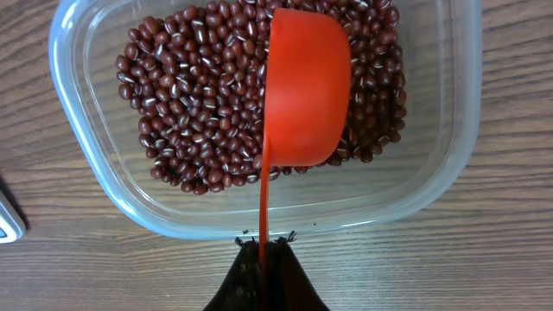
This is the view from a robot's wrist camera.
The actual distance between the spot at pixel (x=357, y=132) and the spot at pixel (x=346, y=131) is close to 0.006 meters.
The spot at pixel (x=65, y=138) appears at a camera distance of 0.216 meters.
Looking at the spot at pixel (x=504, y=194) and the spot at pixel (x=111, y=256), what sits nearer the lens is the spot at pixel (x=504, y=194).
